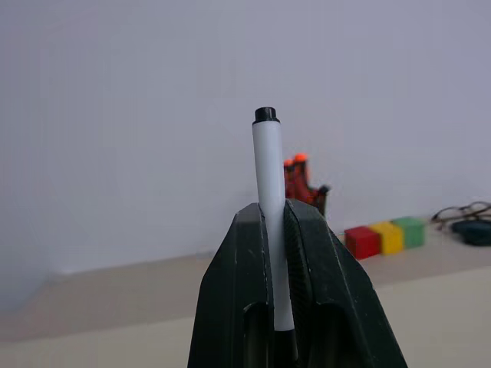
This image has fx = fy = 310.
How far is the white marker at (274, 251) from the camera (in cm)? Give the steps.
True size ≈ 6.7 cm
Edge pixels: (265, 107), (280, 330)
Apparent size = √((280 - 265)² + (330 - 107)²) = 224 px
Distance = focal length · true size / apparent size = 310 · 6.7 / 224 = 9.3 cm
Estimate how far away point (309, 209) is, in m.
0.084
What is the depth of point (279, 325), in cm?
8.7
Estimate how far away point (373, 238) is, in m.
0.502
